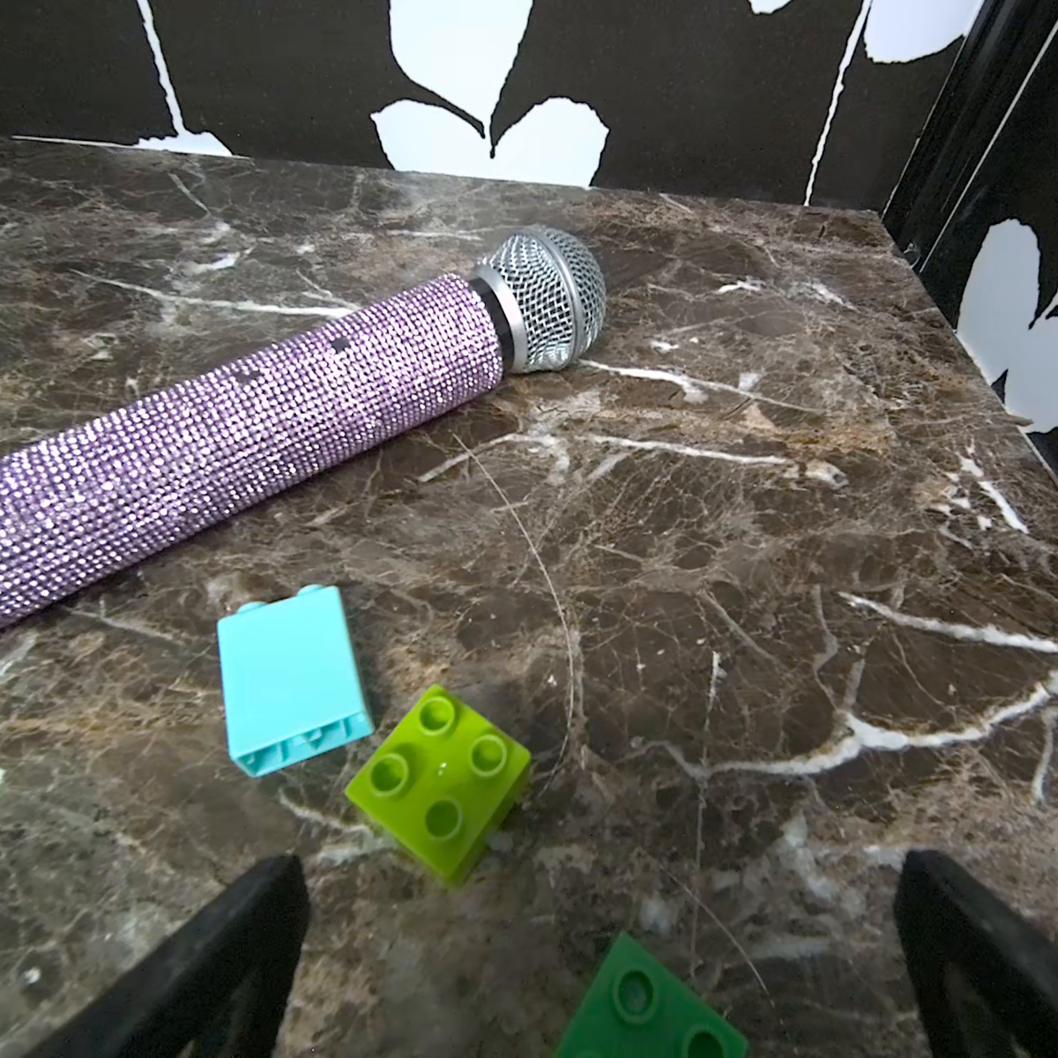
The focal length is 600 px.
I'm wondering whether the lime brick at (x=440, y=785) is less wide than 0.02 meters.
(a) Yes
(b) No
(b)
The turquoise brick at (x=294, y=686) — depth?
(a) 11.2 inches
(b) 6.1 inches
(b)
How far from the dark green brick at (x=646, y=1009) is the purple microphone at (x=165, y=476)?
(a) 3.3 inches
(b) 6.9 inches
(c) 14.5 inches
(b)
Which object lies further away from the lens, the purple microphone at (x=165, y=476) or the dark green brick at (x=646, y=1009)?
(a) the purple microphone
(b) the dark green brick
(a)
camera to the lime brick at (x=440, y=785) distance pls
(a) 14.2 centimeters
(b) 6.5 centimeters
(a)
